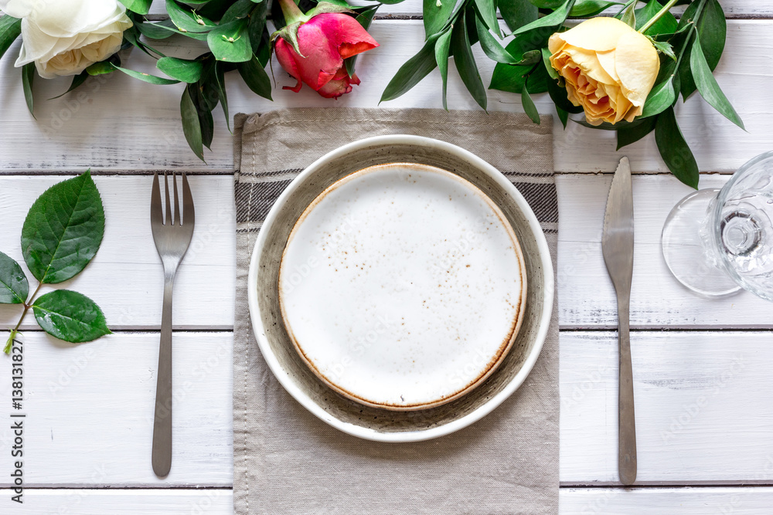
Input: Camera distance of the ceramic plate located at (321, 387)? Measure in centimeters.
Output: It's 43.9 centimeters away.
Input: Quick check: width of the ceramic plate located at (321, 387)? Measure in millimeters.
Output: I'd estimate 208 millimeters.
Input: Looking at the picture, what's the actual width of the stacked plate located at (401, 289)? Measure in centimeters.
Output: Somewhere near 21.0 centimeters.
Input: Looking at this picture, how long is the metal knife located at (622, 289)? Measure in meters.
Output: I'd put the metal knife located at (622, 289) at 0.231 meters.
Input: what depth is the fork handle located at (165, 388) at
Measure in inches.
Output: Around 17.3 inches.
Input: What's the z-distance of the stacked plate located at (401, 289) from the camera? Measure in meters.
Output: I'd say 0.440 meters.
